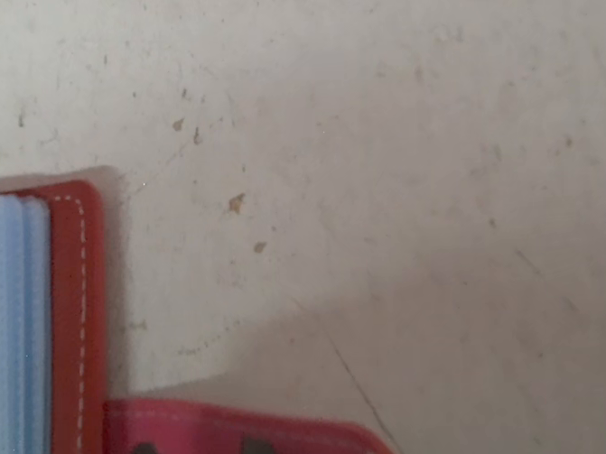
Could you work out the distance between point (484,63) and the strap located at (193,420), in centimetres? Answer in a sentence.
In the real scene, point (484,63) and the strap located at (193,420) are separated by 8.5 centimetres, point to point.
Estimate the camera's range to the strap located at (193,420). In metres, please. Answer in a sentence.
Along the camera's viewing axis, the strap located at (193,420) is 0.120 metres out.
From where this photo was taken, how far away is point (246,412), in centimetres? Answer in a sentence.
The range from the camera to point (246,412) is 12.1 centimetres.
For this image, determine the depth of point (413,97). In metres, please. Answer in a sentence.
In camera coordinates, point (413,97) has a depth of 0.123 metres.
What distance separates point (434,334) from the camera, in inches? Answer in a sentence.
The distance from the camera to point (434,334) is 4.7 inches.
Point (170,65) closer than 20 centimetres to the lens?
Yes
